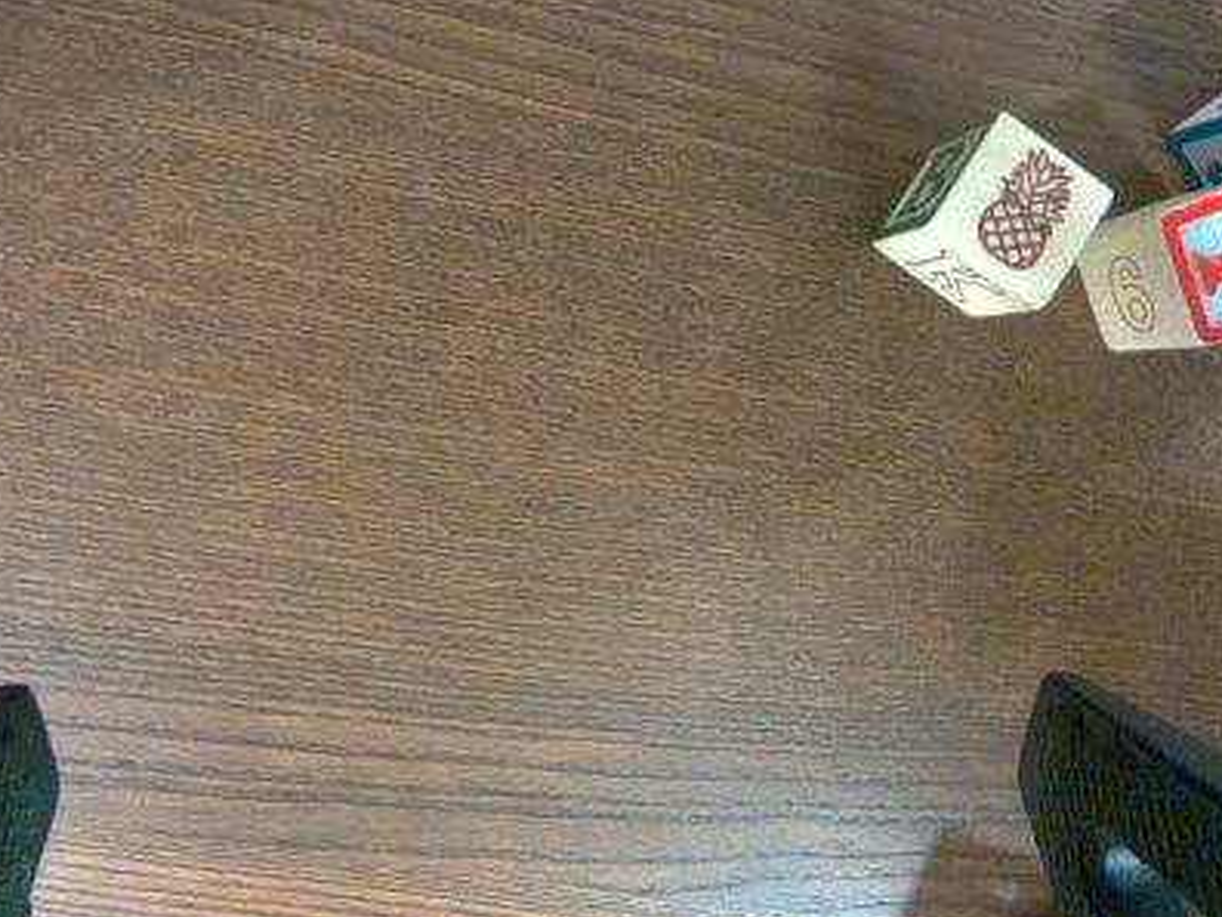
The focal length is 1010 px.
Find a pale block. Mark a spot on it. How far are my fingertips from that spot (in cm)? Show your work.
Where the fingertips would meet: at (535, 737), depth ≈ 9.5 cm
Pale block: at (998, 211), depth ≈ 20.6 cm
Ahead = object depth - fingertip depth = 20.6 - 9.5 = 11.1 cm
Right of the fingertips ≈ 9.4 cm
Down from the fingertips ≈ -6.9 cm
Straight-line distance = √(ahead² + right² + down²) = √(11.1² + 9.4² + (-6.9)²) = 16.1 cm
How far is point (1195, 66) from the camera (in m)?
0.244
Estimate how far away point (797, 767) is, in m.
0.231
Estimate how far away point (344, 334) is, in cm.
22.3
